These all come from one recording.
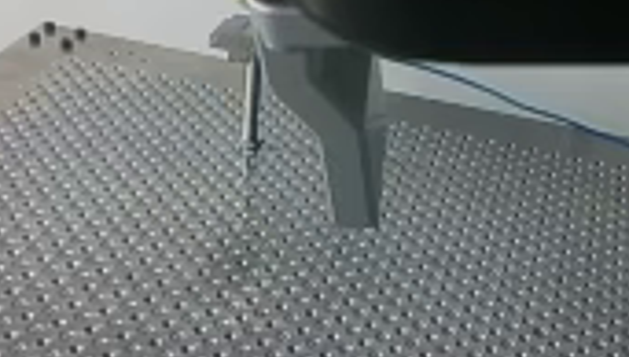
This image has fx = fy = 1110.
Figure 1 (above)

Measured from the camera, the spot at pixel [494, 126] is 1006 millimeters away.
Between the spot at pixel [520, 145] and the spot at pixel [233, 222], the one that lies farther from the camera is the spot at pixel [520, 145].
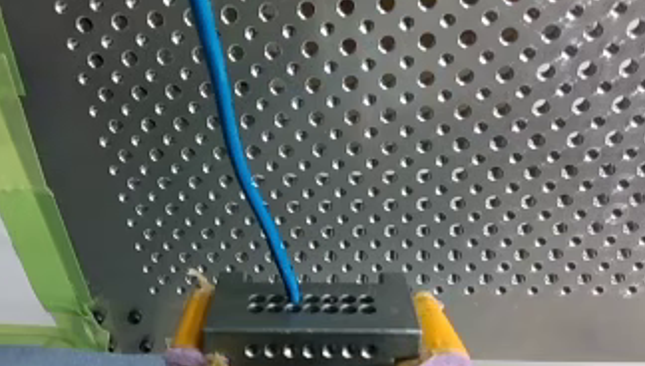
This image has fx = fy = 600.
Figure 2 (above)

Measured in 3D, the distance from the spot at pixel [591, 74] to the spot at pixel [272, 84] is 167 millimeters.
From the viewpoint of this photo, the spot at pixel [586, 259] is 375 millimeters away.
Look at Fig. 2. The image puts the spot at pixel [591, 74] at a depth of 316 millimeters.
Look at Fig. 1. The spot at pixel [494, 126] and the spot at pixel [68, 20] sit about 819 millimeters from each other.
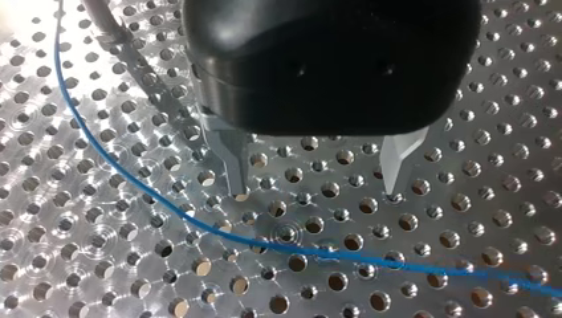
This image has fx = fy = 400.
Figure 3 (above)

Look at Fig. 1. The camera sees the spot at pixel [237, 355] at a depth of 696 millimeters.
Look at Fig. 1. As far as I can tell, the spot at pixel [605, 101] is 1328 millimeters from the camera.
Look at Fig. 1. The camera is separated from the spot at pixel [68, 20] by 1630 millimeters.
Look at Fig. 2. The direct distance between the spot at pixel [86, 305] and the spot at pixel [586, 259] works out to 348 millimeters.
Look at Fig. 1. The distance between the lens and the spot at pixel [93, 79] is 1014 millimeters.
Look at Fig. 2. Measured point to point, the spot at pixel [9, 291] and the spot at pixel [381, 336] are 406 millimeters apart.
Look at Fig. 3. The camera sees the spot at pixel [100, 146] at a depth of 216 millimeters.
